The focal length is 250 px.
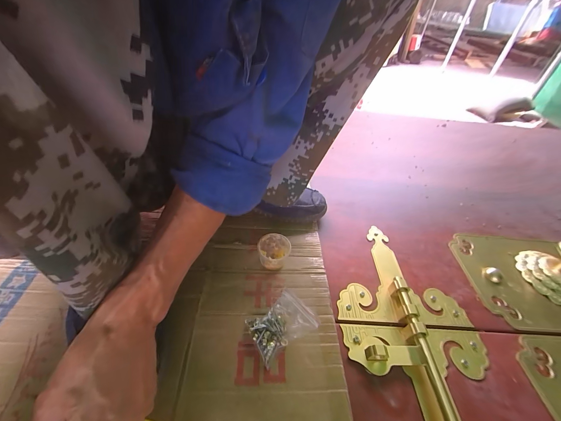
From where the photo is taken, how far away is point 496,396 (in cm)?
31.4

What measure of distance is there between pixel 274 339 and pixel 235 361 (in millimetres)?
56

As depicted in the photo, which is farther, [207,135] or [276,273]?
[276,273]

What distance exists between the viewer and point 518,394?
1.046 ft

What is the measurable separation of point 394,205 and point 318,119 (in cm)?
34.1

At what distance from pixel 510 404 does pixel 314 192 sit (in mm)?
404

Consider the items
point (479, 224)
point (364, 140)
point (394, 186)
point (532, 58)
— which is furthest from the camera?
point (532, 58)

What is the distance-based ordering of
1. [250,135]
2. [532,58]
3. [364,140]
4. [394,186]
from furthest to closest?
[532,58] > [364,140] > [394,186] > [250,135]

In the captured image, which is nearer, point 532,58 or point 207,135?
point 207,135

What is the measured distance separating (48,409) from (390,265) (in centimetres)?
45.6

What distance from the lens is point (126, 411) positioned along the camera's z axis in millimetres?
185

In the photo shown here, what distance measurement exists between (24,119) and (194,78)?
0.12m

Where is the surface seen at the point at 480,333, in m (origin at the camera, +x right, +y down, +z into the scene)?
(0.303, 0.186, 0.376)

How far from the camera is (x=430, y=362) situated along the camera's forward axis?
0.32m

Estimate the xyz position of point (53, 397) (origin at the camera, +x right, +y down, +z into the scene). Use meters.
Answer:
(-0.164, 0.136, 0.179)

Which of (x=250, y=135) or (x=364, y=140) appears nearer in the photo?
(x=250, y=135)

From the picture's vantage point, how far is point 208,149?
0.778 feet

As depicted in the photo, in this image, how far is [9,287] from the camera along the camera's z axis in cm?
35.0

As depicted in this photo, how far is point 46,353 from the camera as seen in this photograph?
302mm

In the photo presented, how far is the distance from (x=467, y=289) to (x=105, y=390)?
518 mm

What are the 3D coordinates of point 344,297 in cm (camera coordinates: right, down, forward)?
(10.1, 13.8, 39.4)

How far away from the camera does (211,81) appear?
18.2 centimetres

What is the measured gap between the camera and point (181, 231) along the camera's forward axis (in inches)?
9.02
